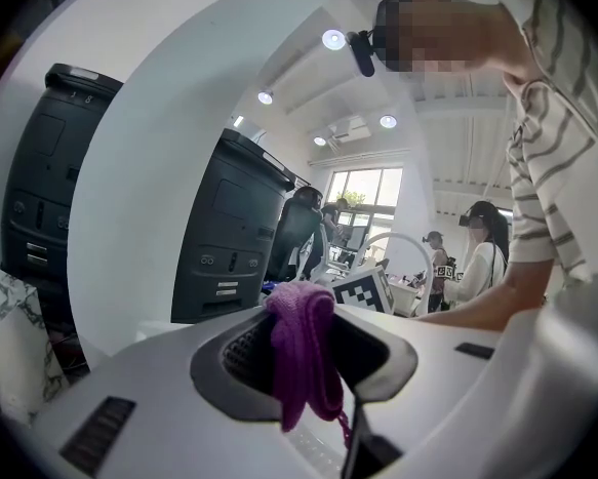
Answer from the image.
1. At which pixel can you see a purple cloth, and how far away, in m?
(301, 355), 0.08 m
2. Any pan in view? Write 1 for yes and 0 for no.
0
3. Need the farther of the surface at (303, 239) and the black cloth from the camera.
No black cloth in view, so I can't say.
